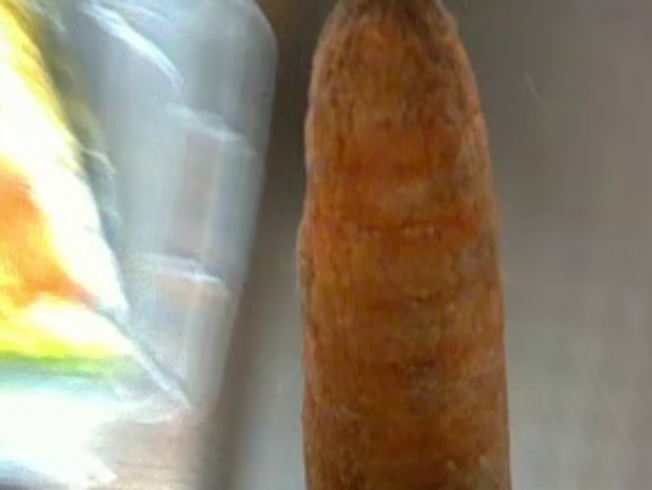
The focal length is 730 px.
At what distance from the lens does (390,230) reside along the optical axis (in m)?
0.07

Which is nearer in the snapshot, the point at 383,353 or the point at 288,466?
the point at 383,353

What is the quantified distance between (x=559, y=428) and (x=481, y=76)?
0.408 feet

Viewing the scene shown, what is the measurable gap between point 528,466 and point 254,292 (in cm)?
11.0

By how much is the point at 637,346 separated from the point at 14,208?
20.4 centimetres

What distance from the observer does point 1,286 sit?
0.21 m

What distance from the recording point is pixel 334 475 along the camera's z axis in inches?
2.99

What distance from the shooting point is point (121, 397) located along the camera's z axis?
23.0cm

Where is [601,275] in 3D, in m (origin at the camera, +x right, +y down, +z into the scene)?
(0.097, 0.010, 0.246)

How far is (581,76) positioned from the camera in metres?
0.25

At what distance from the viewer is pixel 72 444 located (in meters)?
0.23

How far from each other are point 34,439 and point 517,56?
200 mm

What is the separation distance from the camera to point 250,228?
236 millimetres

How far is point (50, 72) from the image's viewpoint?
21.1 centimetres

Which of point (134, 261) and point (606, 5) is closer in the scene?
point (134, 261)

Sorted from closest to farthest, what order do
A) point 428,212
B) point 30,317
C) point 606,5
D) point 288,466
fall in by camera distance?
point 428,212 < point 30,317 < point 288,466 < point 606,5

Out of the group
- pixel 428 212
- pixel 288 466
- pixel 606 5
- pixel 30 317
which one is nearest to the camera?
pixel 428 212

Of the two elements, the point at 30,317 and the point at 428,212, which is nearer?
the point at 428,212

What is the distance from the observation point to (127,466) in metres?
0.23

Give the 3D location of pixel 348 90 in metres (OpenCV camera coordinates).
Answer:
(0.002, -0.015, 0.074)

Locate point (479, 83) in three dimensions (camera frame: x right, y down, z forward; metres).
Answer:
(0.053, -0.055, 0.248)
